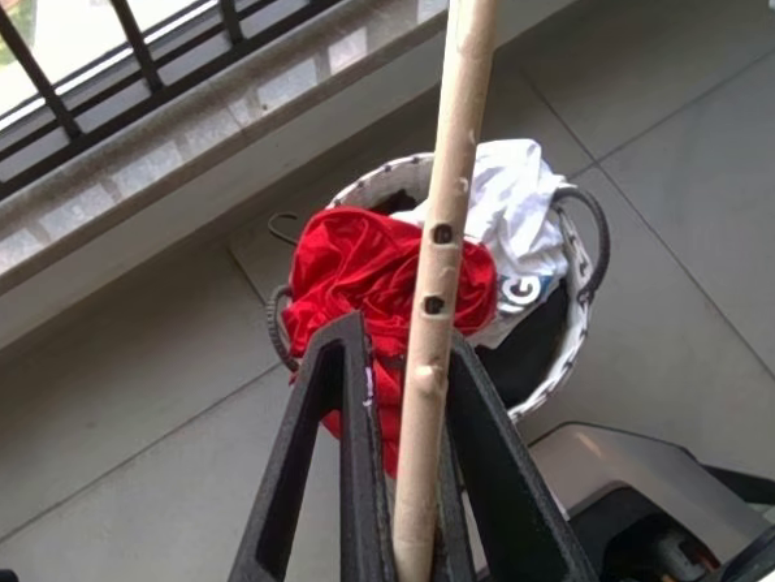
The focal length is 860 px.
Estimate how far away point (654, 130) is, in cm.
144.2
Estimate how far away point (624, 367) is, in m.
1.359
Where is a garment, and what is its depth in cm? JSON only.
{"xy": [514, 229], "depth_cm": 105.2}
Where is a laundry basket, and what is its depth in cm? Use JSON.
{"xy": [405, 173], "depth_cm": 111.2}
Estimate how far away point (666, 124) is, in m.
1.443
